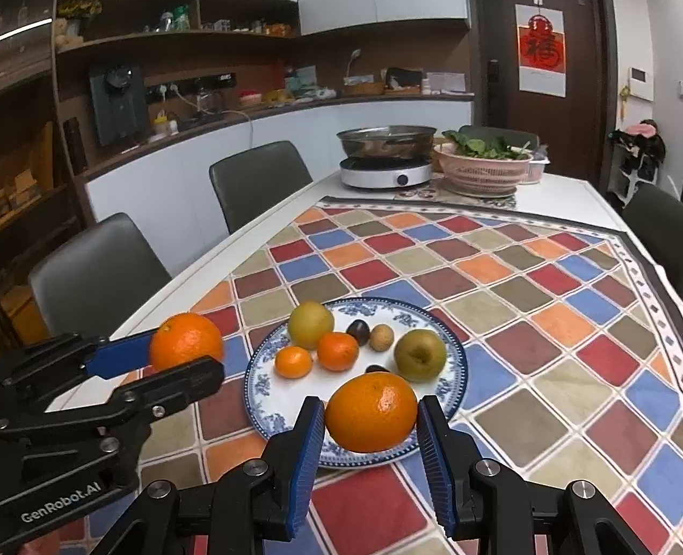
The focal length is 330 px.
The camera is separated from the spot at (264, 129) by 143.1 centimeters.
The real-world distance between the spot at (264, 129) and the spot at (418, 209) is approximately 107.3 centimeters.
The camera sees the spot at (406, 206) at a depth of 70.0 centimeters.
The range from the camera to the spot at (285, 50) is 195.9 centimeters.
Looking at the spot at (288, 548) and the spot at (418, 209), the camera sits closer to the spot at (288, 548).
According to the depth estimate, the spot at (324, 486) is 21.5 centimeters from the camera.
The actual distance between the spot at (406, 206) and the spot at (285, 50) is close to 202.8 centimeters.
